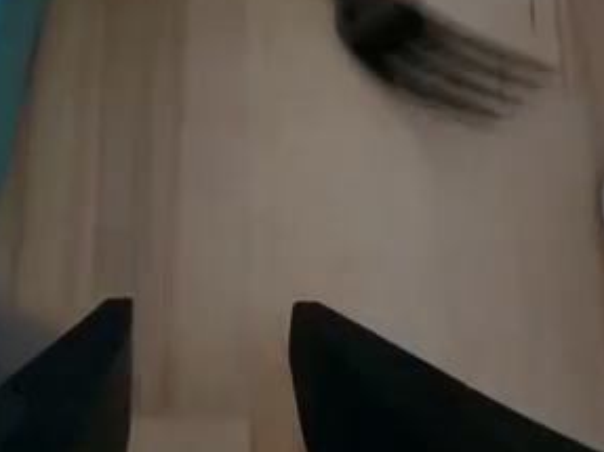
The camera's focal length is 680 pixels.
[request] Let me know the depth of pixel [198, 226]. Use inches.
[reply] 7.8
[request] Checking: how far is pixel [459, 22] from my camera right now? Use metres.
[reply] 0.214
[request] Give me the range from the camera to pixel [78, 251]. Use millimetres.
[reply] 195
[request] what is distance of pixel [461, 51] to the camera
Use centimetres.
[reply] 21.1
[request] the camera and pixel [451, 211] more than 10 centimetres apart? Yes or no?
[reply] Yes.
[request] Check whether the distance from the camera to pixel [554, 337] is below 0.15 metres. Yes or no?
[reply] No.
